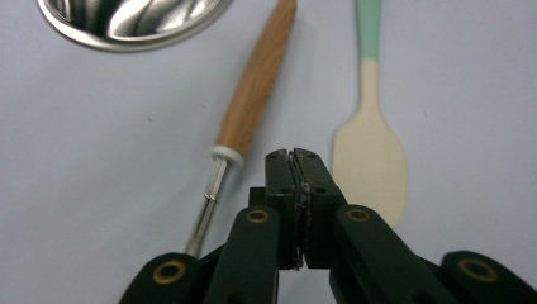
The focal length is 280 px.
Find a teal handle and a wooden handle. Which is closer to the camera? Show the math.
Teal handle: at (367, 15), depth ≈ 18.4 cm
Wooden handle: at (247, 107), depth ≈ 15.2 cm
Depths: 15.2 < 18.4
Answer: wooden handle
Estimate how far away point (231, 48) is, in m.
0.179
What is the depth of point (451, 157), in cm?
14.9
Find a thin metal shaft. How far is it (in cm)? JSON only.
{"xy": [221, 167], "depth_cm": 14.8}
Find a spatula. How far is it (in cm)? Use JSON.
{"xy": [370, 158], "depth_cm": 14.9}
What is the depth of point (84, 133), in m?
0.161
